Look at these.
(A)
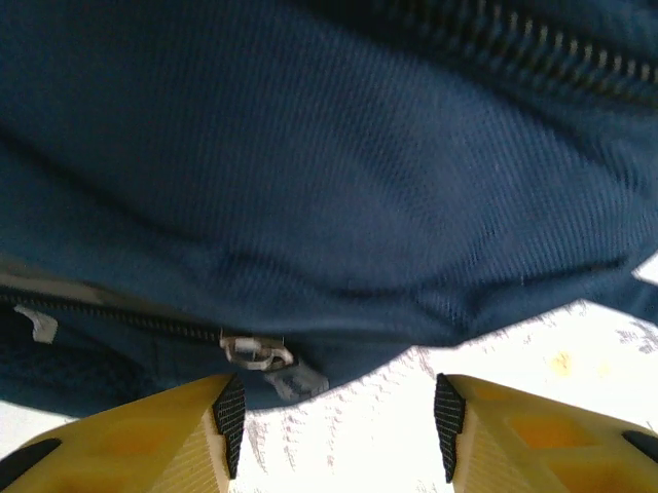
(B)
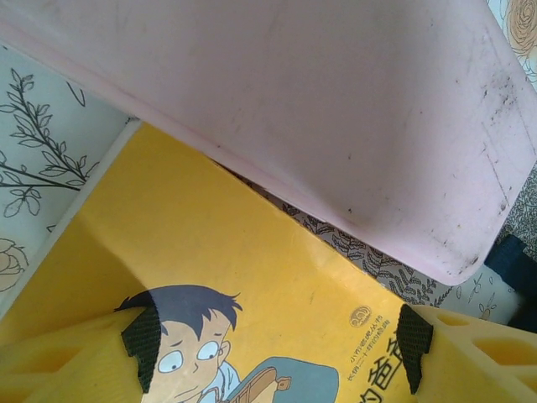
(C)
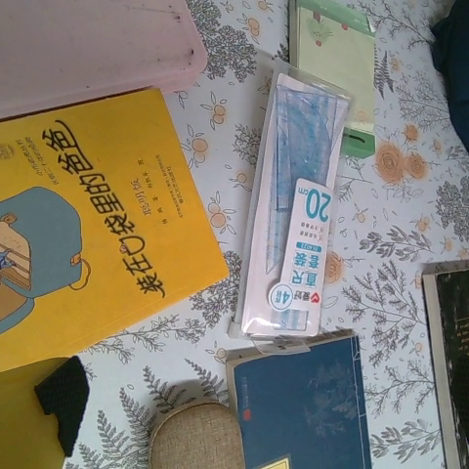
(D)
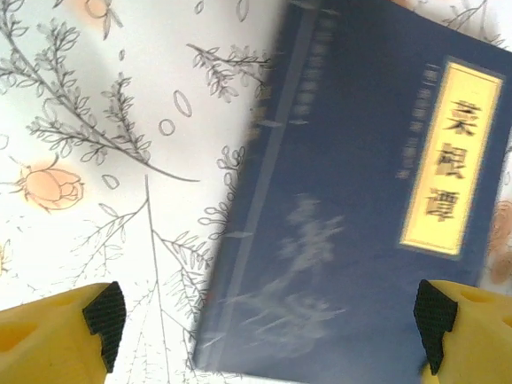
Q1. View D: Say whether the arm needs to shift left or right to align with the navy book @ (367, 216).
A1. Right

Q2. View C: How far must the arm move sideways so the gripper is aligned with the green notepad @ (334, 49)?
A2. Right 0.07 m

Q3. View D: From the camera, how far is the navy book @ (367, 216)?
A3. 0.16 m

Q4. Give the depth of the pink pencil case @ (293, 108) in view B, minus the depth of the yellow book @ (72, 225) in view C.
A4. -0.15 m

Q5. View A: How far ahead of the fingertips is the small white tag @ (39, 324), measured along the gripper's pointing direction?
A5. 0.06 m

